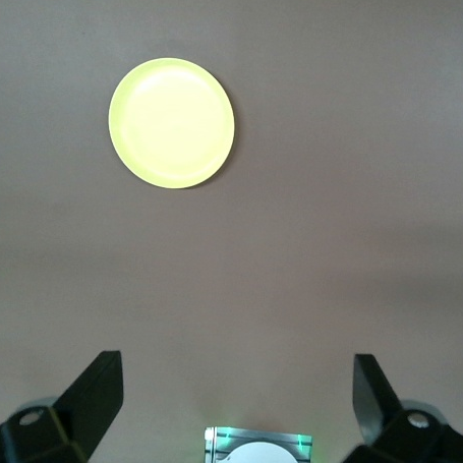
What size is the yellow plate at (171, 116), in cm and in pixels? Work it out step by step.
True size ≈ 18.5 cm
Opposite edges: (171, 58), (171, 187)
Size in pixels = 187 - 58 = 129 px
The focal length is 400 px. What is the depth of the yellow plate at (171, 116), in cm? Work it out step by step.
Distance = focal length * true size / size in pixels = 400 * 18.5 / 129 = 57.4 cm
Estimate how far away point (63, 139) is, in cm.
60.0
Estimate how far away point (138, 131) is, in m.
0.587
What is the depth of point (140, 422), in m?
0.714
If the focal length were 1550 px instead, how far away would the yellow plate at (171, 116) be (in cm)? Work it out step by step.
Distance = focal length * true size / size in pixels = 1550 * 18.5 / 129 = 222.3 cm
